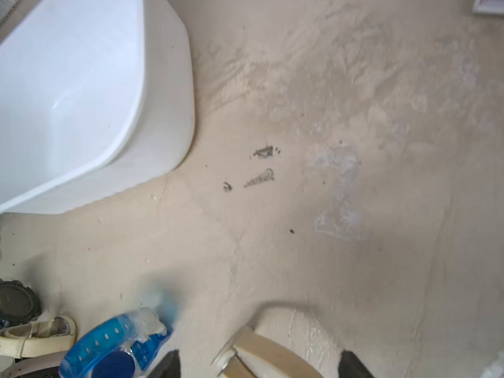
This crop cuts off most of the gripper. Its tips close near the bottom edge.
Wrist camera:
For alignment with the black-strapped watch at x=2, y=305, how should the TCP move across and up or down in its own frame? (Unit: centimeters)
26.7 centimeters to the left, then 9.9 centimeters down.
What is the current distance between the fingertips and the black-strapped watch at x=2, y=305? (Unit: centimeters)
About 31.5 centimeters.
